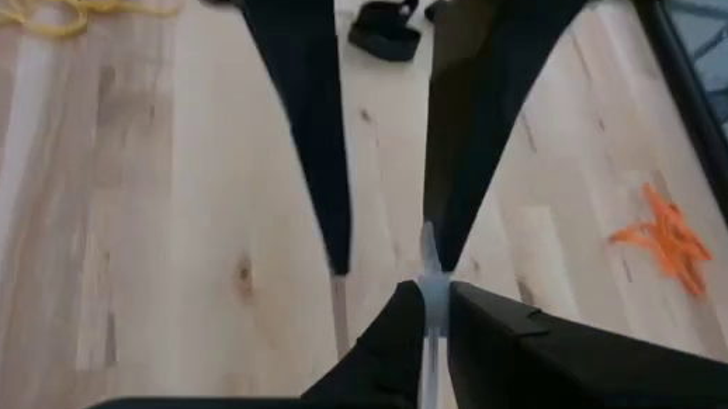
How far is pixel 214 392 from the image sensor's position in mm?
239

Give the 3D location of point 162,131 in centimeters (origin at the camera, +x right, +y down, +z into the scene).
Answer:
(-12.6, -4.5, 29.1)

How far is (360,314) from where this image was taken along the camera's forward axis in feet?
0.90

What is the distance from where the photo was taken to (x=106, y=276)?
0.25m

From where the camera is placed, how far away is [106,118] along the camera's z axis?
0.936ft

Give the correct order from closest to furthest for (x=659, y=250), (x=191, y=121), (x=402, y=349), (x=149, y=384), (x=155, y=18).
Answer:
1. (x=402, y=349)
2. (x=149, y=384)
3. (x=191, y=121)
4. (x=155, y=18)
5. (x=659, y=250)

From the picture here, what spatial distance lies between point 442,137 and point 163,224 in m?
0.20

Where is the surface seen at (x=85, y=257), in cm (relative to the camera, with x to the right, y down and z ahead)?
(-15.1, 2.9, 25.1)

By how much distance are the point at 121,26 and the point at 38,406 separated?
23.7 centimetres

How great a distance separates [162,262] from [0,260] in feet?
0.25

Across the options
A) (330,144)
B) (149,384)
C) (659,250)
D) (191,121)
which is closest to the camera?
(330,144)

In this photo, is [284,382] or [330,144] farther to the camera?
[284,382]

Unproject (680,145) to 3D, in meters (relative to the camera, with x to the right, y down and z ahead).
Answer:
(0.297, -0.055, 0.415)

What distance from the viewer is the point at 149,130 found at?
0.29m

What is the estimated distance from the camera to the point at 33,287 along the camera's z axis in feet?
0.78

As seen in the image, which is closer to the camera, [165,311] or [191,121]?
[165,311]

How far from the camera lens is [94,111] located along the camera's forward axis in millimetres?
285

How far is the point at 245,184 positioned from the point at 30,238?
4.58 inches

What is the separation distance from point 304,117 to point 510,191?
0.898ft

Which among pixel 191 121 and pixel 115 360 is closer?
pixel 115 360

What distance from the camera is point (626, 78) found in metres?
0.43

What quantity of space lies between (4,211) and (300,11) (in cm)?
24.5

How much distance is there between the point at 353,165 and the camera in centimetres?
31.6
